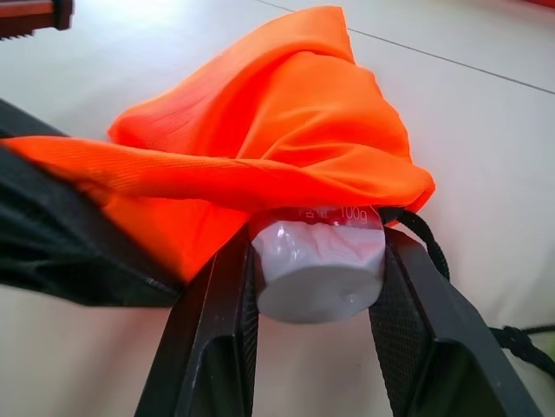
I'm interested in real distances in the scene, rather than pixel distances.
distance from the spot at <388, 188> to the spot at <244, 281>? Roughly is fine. Close to 4 cm.
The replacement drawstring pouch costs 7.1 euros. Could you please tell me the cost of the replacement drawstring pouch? The replacement drawstring pouch costs 7.1 euros.
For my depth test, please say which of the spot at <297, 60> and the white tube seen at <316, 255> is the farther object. I think the spot at <297, 60>.
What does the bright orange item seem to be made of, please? Thin, smooth fabric
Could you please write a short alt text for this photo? A black gripper holds a small white and red container beside a bright orange cloth on a pale surface.
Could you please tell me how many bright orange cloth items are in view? Just one
